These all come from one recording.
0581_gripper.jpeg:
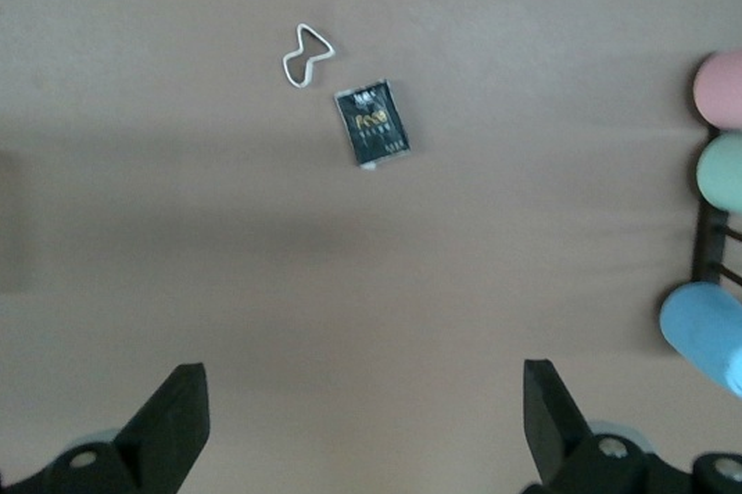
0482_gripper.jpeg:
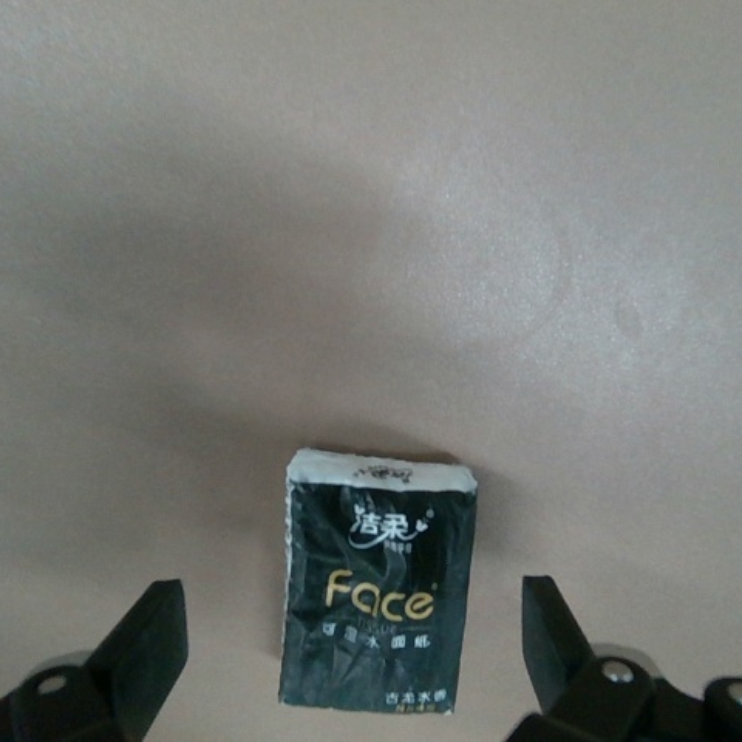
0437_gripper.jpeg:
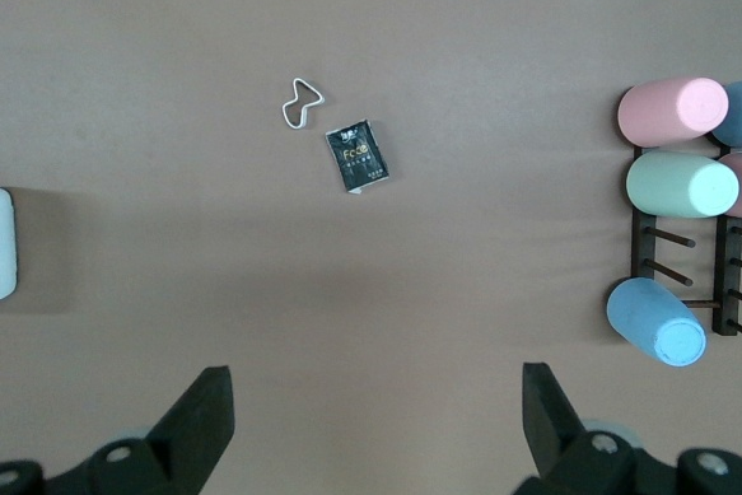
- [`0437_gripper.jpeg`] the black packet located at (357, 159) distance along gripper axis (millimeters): 424
